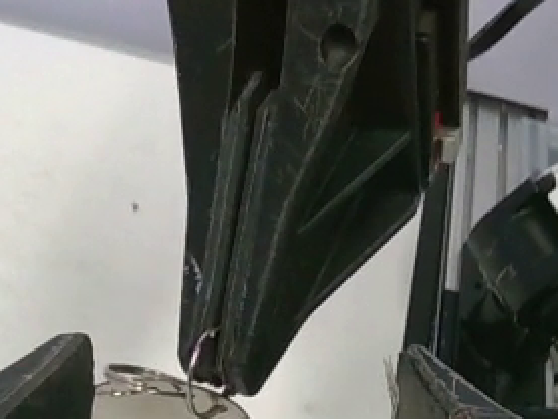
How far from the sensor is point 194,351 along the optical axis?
0.591 ft

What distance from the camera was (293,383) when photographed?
55.8cm

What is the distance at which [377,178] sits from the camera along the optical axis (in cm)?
19.9

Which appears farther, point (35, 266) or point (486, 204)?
point (486, 204)

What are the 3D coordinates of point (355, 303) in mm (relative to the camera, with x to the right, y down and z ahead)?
(59, 73, 616)

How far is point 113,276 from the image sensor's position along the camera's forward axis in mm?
597

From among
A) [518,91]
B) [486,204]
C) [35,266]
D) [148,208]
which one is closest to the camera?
[35,266]

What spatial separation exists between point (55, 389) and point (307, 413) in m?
0.439

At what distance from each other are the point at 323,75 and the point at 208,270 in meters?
0.050

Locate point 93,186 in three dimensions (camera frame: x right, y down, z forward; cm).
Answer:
(-15.3, -1.9, 65.7)

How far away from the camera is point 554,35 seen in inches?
29.60

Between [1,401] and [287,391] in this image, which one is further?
[287,391]

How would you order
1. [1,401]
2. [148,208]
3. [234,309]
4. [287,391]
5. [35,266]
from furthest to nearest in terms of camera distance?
1. [148,208]
2. [35,266]
3. [287,391]
4. [234,309]
5. [1,401]

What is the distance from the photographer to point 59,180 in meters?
0.655

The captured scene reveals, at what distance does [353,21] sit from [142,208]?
50.3 cm

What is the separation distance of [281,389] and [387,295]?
12.7cm

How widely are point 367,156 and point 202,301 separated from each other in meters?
0.053

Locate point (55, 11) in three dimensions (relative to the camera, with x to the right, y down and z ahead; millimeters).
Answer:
(-232, -205, 833)

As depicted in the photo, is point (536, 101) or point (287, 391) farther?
point (536, 101)

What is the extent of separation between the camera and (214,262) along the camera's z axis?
177 millimetres

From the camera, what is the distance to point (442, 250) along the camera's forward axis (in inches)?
26.36

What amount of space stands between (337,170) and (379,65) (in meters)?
0.026

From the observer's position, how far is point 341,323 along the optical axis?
601 mm
